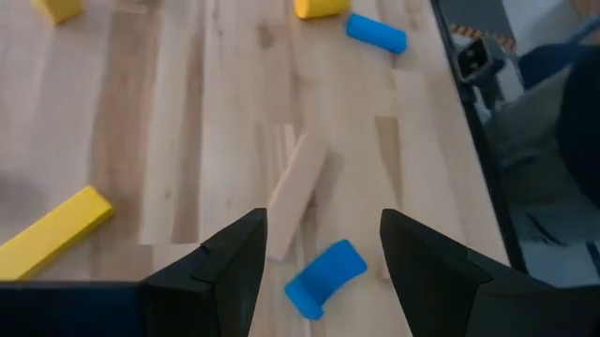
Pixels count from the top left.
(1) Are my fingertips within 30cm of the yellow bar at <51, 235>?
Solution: yes
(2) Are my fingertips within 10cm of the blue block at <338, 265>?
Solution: no
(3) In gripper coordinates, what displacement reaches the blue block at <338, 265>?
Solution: right 2.0cm, down 10.2cm, forward 11.1cm
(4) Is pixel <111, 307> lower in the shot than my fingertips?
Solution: yes
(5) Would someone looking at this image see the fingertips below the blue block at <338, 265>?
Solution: no
